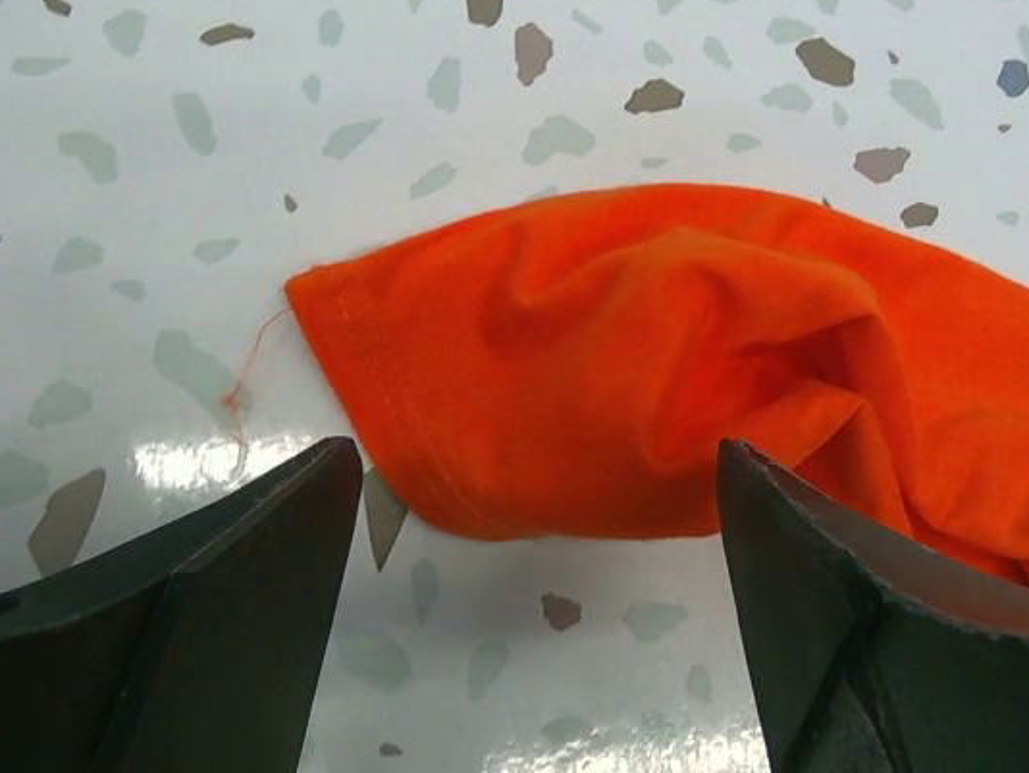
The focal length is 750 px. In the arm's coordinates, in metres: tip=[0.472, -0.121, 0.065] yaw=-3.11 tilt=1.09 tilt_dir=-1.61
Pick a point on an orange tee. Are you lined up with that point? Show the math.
Orange tee: pixel (540, 365)
Going straight down, the gripper lands at: (523, 465)
Gap right in the picture ≈ 0.004 m
Gap up in the picture ≈ 0.025 m
Picture right, in the arm's axes = (cos(yaw), sin(yaw)) = (cos(-3.11), sin(-3.11)) = (-1.000, -0.032)
Picture up, in the arm's axes = (-sin(yaw), cos(yaw)) = (0.032, -1.000)
Move = gap right · picture right + gap up · picture up = 0.004 · (-1.000, -0.032) + 0.025 · (0.032, -1.000) = (-0.003, -0.025) m
Target = tip + move = (0.472, -0.121) + (-0.003, -0.025) = (0.469, -0.146) m
Length of the move = √((-0.003)² + (-0.025)²) = 0.025 m
Lined up (within 0.02 m)? 0.025 ≥ 0.02, so no
